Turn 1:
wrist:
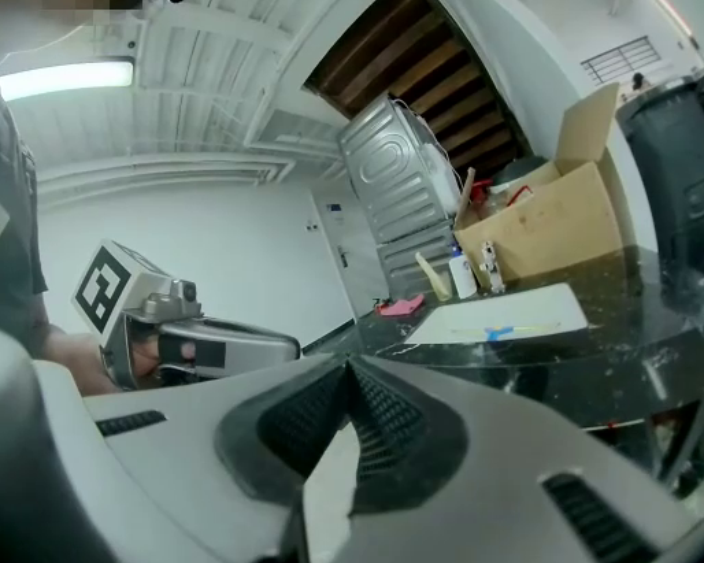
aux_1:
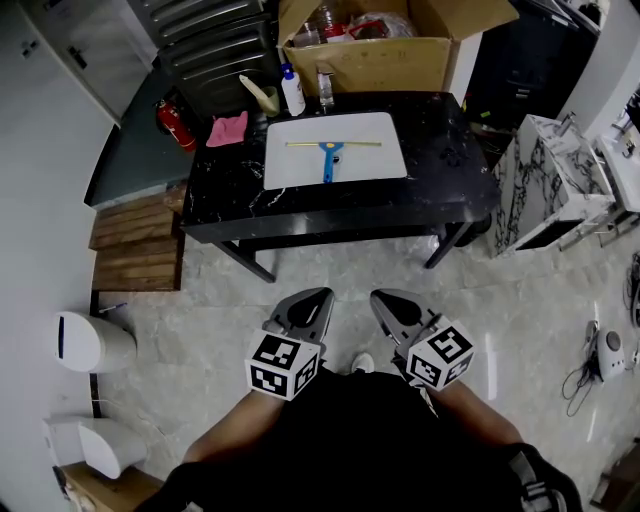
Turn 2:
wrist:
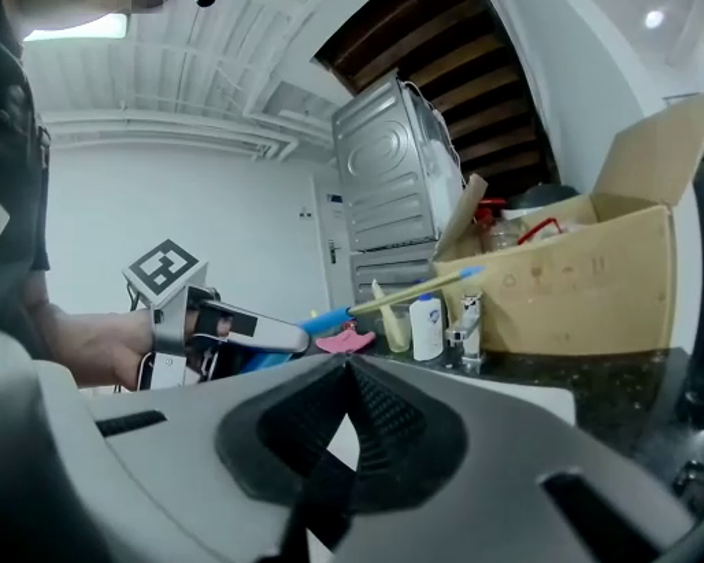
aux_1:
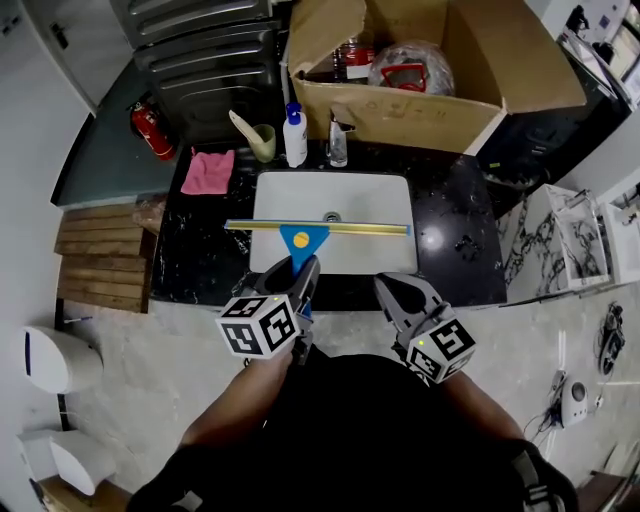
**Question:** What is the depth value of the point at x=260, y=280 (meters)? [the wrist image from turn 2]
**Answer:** 2.165 m.

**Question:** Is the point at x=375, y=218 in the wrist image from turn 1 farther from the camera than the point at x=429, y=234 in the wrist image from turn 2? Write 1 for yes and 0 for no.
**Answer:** 1

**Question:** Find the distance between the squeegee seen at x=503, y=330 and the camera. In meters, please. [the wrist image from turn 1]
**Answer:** 0.441 m.

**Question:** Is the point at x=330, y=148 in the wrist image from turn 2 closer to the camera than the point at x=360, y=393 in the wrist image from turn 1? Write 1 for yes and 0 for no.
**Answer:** 0

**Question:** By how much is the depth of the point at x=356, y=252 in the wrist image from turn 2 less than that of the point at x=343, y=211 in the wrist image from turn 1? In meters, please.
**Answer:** 2.203 m.

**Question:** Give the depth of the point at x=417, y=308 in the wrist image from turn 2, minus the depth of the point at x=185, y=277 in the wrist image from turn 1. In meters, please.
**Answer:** -1.191 m.

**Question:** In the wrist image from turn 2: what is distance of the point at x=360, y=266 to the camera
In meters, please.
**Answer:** 1.046 m.

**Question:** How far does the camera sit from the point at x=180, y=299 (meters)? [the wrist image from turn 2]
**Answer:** 0.143 m.

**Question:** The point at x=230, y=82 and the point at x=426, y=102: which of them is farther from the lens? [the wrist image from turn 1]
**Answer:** The point at x=426, y=102.

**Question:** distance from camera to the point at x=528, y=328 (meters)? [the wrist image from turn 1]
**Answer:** 0.393 m.

